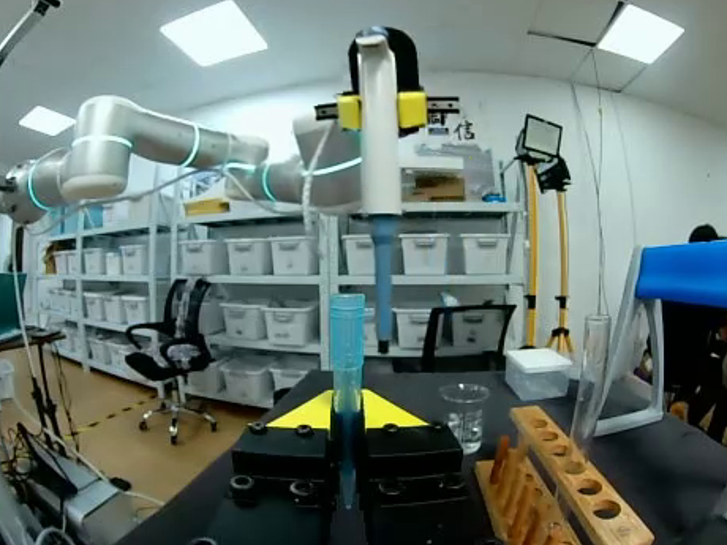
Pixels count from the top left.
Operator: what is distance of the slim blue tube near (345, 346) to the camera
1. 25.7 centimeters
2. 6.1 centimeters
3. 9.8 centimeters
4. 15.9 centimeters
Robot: 3.
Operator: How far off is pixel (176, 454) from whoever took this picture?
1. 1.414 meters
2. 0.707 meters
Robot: 1.
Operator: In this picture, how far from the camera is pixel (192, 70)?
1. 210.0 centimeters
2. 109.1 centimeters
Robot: 1.
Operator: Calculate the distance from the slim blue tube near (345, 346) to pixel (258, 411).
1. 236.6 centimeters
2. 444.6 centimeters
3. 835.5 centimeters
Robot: 1.
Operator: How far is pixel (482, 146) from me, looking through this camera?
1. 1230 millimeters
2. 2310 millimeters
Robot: 2.
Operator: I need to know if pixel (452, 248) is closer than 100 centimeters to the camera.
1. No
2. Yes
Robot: 1.
